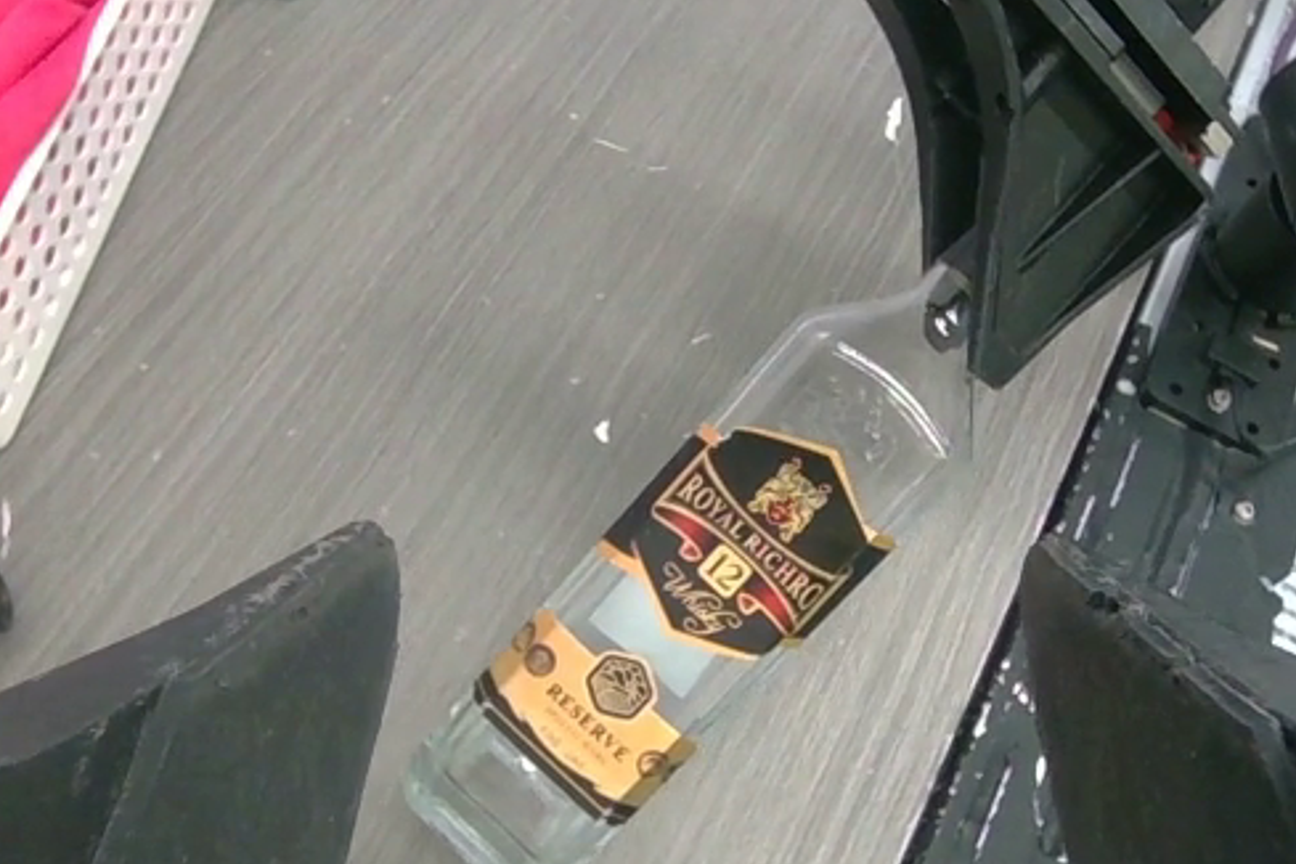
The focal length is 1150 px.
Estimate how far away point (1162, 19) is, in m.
0.30
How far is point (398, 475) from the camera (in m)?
0.48
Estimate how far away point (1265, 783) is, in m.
0.08
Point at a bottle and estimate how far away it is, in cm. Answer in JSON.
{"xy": [743, 544], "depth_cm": 32.6}
